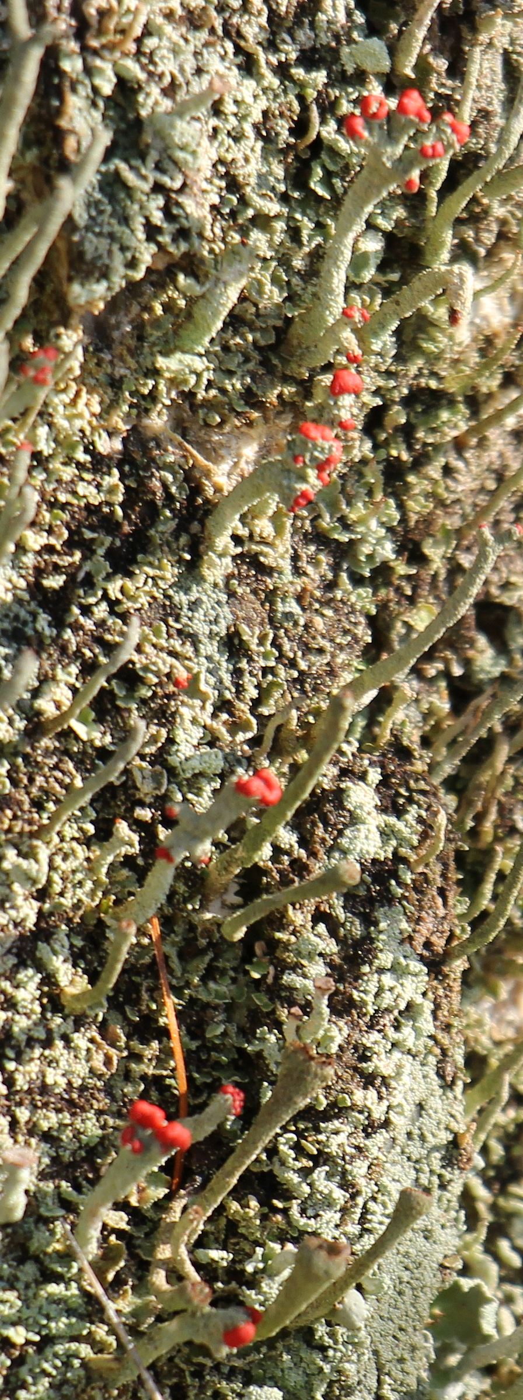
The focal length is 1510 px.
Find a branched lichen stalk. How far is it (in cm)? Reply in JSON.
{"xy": [255, 1140], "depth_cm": 7.6}
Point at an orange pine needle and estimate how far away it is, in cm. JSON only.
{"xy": [172, 1040], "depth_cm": 8.3}
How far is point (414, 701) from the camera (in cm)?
9.9
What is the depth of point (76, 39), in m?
0.073
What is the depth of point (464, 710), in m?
0.103
